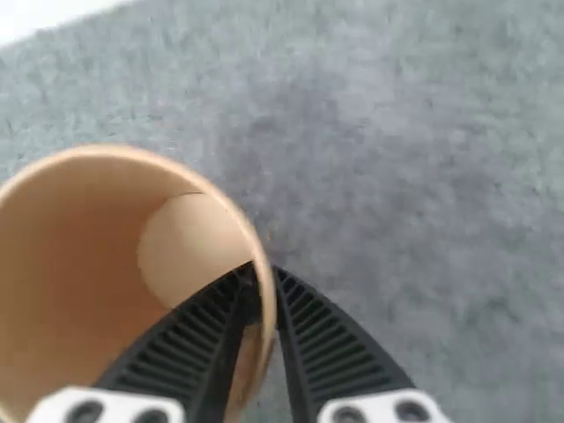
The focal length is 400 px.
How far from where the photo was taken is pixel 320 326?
0.10 meters

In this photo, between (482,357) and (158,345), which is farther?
(482,357)

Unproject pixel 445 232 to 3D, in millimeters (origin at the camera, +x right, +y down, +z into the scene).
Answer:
(64, 8, 166)

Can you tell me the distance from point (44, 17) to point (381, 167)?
0.21 meters

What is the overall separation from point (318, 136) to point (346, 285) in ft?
0.23

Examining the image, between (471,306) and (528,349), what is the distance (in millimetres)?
25

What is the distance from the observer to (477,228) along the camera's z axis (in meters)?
0.16

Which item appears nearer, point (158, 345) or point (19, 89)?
point (158, 345)

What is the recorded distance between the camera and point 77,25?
0.740 ft

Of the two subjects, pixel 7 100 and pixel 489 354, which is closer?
pixel 489 354

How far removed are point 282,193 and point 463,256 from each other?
81mm

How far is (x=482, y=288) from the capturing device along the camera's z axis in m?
0.16

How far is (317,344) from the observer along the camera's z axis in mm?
95

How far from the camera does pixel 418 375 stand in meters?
0.16

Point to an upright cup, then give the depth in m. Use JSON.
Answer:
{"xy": [96, 264], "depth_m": 0.157}

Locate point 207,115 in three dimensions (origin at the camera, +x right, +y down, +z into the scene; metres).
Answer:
(-0.042, -0.048, 0.198)

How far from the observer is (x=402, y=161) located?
0.574 feet

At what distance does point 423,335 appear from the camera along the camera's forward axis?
160 millimetres
